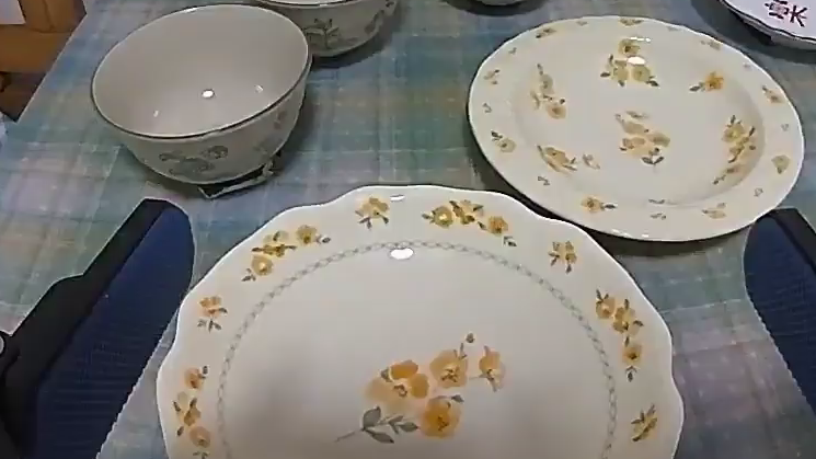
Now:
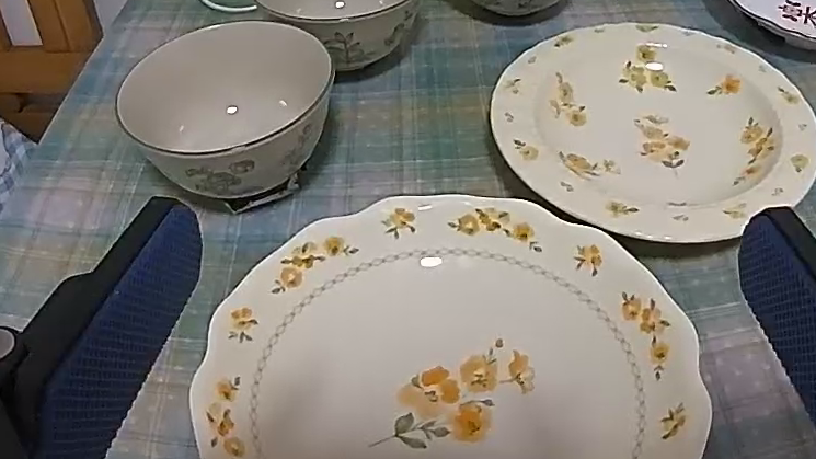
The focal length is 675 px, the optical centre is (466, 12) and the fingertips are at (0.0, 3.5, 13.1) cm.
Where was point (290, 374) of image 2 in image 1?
[258, 365]
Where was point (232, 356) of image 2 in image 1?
[200, 345]
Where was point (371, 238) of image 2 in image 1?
[344, 228]
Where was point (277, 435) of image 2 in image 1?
[244, 426]
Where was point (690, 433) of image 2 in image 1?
[661, 436]
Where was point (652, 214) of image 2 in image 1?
[630, 211]
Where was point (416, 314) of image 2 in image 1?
[387, 307]
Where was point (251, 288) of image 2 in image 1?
[221, 276]
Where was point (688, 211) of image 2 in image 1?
[666, 210]
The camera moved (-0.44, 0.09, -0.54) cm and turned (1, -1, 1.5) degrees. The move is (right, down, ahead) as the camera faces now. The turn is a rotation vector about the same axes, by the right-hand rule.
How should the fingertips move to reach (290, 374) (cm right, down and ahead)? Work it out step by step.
Same point in image 1: (258, 365)
Lens distortion: too large to triangulate
Estimated depth ≈ 26.5 cm
Right of the camera ≈ -8.0 cm
Down from the camera ≈ 16.3 cm
From the fingertips = (right, down, depth) - fingertips = (-8.0, 16.3, 26.5) - (0.0, 3.5, 13.1) = (-8.0, 12.8, 13.4) cm
Between the fingers? no
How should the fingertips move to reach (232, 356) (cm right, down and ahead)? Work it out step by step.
Same point in image 1: (200, 345)
Lens distortion: too large to triangulate
Estimated depth ≈ 25.6 cm
Right of the camera ≈ -10.3 cm
Down from the camera ≈ 15.1 cm
From the fingertips = (right, down, depth) - fingertips = (-10.3, 15.1, 25.6) - (0.0, 3.5, 13.1) = (-10.3, 11.6, 12.5) cm
Between the fingers? no
